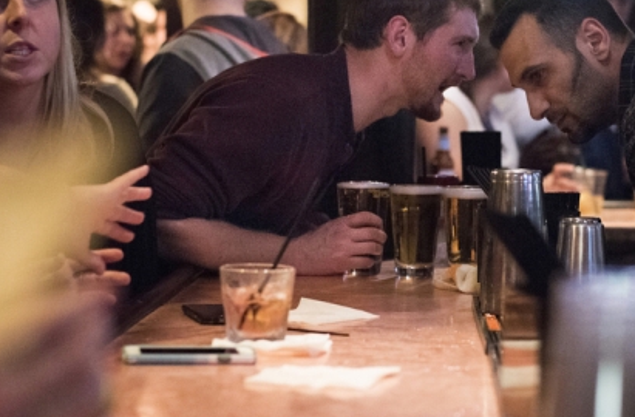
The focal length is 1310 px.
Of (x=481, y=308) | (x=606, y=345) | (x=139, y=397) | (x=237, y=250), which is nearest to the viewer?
(x=606, y=345)

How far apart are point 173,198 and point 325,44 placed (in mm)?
1110

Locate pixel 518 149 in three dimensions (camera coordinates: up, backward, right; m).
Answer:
(0.22, -4.82, 0.74)

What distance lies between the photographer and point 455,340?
172cm

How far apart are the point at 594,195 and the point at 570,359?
10.2 ft

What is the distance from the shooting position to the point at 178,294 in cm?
218

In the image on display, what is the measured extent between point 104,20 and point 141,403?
3412 mm

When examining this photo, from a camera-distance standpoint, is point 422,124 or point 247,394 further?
point 422,124

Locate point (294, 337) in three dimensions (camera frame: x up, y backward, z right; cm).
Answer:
(-16, -166, -3)

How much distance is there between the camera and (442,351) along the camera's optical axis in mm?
1638

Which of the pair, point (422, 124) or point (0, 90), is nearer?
point (0, 90)

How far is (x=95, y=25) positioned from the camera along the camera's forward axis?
4.40 m

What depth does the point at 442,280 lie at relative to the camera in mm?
2289

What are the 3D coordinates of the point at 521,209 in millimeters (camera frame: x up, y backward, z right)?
(-1, -1949, 305)

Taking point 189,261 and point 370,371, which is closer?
point 370,371

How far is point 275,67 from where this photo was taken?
270cm

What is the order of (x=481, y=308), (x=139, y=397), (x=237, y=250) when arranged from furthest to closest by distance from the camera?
(x=237, y=250), (x=481, y=308), (x=139, y=397)

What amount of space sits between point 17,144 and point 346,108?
785mm

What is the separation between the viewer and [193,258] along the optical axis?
245 cm

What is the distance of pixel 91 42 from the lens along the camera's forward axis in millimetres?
4273

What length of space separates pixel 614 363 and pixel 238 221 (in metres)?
1.86

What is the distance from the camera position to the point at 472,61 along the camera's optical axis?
117 inches

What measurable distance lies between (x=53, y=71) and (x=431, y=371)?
3.24 ft
